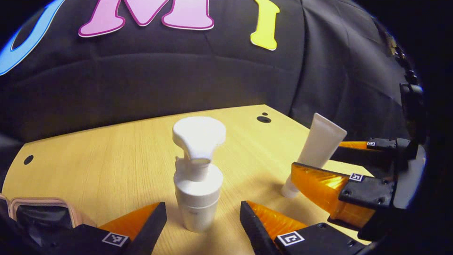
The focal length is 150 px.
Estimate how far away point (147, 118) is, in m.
0.464
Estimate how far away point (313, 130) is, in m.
0.183
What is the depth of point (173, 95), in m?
0.443
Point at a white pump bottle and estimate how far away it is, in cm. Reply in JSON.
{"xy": [200, 131], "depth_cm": 9.8}
